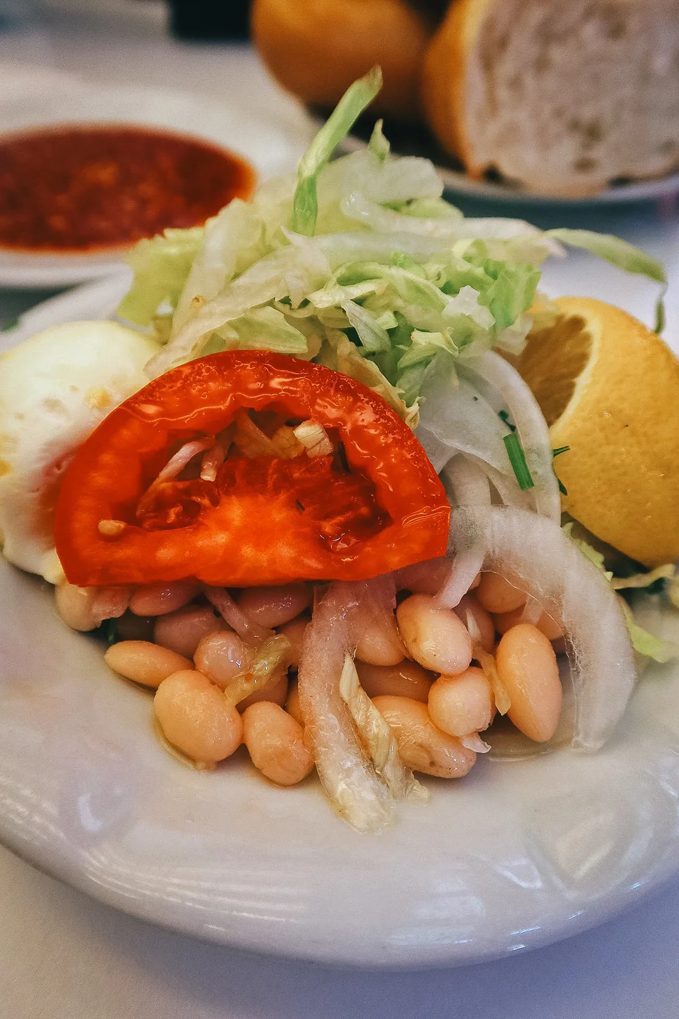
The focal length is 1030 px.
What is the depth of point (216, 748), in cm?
14.8
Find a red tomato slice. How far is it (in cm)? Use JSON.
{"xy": [253, 491], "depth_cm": 16.3}
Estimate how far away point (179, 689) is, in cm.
15.2
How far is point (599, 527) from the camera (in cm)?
17.3
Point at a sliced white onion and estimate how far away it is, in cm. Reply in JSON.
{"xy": [335, 713], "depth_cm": 15.4}
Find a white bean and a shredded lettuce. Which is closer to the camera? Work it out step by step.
White bean: pixel (531, 681), depth ≈ 15.4 cm
Shredded lettuce: pixel (355, 272), depth ≈ 17.4 cm
Comparison: 15.4 < 17.4
Answer: white bean
